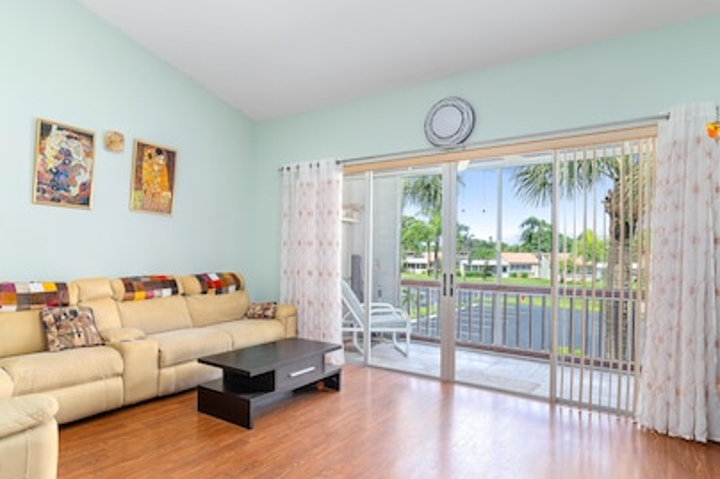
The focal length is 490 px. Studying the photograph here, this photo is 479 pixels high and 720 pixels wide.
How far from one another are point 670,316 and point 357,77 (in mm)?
3049

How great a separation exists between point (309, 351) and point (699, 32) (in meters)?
3.42

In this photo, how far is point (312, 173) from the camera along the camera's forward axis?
199 inches

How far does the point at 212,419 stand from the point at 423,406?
1566 mm

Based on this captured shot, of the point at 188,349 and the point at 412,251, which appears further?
the point at 412,251

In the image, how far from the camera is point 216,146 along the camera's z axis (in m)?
5.20

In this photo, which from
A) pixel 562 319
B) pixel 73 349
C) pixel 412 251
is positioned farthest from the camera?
pixel 412 251

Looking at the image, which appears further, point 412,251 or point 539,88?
point 412,251

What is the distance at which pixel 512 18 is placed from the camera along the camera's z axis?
359 centimetres

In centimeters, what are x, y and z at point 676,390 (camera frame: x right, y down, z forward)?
(200, 98, 339)

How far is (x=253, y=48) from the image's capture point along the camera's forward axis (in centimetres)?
429

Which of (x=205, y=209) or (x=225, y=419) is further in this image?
(x=205, y=209)

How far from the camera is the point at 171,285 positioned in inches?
177

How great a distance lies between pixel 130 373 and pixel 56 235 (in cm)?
137

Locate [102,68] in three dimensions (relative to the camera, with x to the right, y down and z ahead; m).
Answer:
(-2.26, -1.49, 4.09)

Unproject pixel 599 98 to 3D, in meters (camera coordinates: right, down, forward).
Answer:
(1.69, -1.00, 3.77)

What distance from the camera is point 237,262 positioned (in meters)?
5.53

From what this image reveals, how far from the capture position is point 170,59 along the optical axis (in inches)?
182

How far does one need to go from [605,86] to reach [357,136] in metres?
2.12

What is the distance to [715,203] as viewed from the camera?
10.9 ft

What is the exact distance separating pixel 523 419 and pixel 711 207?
5.93ft

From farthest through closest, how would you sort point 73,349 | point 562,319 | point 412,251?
1. point 412,251
2. point 562,319
3. point 73,349

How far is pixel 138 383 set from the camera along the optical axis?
11.2 ft
